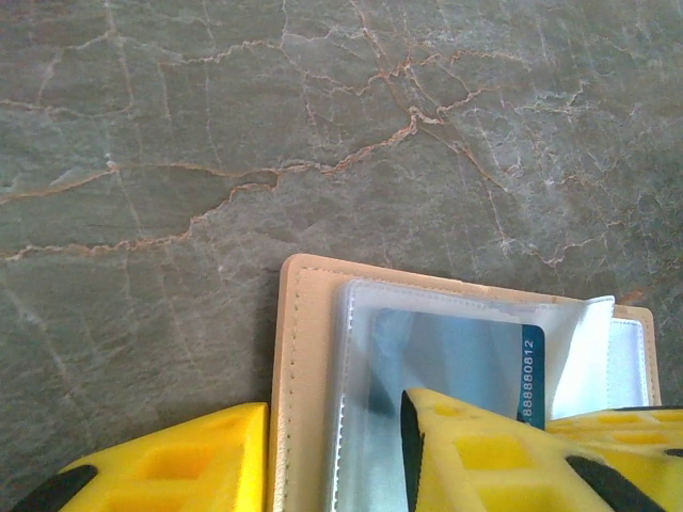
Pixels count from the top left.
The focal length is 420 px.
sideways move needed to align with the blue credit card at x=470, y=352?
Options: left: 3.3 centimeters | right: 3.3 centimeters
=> right: 3.3 centimeters
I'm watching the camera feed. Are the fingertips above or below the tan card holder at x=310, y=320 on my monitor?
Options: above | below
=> below
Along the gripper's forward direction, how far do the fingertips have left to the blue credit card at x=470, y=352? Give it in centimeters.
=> 1.9 centimeters
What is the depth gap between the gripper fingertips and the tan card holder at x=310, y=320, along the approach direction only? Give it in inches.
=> 0.6 inches
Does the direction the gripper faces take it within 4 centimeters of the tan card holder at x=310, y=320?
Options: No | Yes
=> Yes
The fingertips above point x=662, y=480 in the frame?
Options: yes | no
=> yes
